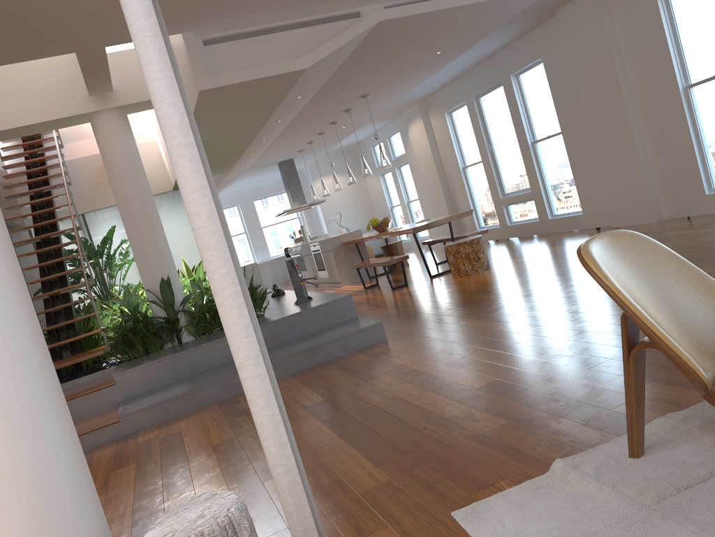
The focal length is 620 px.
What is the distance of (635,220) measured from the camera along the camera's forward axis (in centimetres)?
729

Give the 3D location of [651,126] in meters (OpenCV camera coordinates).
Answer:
(3.24, -1.57, 6.83)

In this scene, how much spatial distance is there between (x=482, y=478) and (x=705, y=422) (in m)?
0.77

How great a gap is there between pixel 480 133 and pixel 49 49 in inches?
278

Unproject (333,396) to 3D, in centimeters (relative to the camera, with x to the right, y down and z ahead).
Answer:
(-15, 78, 381)

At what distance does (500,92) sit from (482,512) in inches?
325

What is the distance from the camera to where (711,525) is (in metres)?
1.56

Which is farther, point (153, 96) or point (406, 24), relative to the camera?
point (406, 24)

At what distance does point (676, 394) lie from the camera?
7.84 ft

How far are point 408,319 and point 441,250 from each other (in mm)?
6046

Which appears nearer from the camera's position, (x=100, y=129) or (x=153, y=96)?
(x=153, y=96)

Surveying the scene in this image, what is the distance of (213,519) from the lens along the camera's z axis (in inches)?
57.8

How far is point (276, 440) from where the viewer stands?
6.27 feet

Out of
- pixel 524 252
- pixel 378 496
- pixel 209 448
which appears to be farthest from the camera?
pixel 524 252

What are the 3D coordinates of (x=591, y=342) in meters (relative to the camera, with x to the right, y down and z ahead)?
(1.26, 0.40, 3.35)

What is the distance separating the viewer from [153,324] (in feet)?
18.6

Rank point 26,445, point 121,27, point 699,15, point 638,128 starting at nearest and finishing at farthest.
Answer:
point 26,445, point 121,27, point 699,15, point 638,128

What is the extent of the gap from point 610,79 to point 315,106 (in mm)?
3519

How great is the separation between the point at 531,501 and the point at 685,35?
599 centimetres

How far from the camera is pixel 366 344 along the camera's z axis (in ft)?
16.3

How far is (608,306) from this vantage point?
399cm

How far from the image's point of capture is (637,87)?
6842 mm

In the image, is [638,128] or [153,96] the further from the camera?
[638,128]
